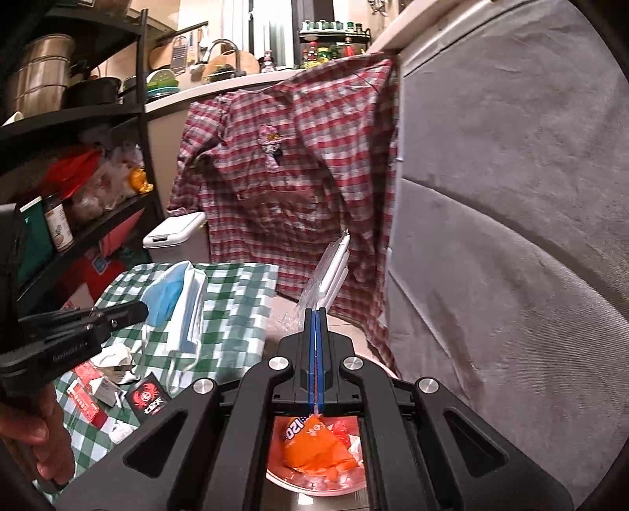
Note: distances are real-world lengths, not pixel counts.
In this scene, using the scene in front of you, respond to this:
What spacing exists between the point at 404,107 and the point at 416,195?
16.7cm

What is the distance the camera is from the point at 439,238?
0.958 feet

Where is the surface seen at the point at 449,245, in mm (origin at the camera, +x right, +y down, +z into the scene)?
(167, -15, 266)

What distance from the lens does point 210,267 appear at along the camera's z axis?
0.558 meters

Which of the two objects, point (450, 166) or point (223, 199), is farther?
point (223, 199)

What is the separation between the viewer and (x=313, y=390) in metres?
0.072

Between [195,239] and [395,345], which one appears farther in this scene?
[195,239]

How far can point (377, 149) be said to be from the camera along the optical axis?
1.488 feet

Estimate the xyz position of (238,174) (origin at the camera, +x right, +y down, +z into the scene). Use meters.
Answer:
(-0.257, -0.280, 0.752)

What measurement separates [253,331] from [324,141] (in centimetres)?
42.7

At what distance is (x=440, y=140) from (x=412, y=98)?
120 millimetres

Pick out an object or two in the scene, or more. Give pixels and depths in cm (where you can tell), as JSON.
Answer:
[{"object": "black sachet", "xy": [148, 399]}, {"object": "mask", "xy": [177, 303], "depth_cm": 19.0}, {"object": "red bin", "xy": [315, 486]}, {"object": "orange snack packet", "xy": [315, 444], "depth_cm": 36.8}]

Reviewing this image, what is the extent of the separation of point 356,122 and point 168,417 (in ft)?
1.736

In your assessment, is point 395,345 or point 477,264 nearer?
point 477,264

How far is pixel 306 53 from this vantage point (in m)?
0.927

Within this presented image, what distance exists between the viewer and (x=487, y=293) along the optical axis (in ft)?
0.627

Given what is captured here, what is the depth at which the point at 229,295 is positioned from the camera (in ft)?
1.540

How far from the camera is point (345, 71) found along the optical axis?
0.427 m
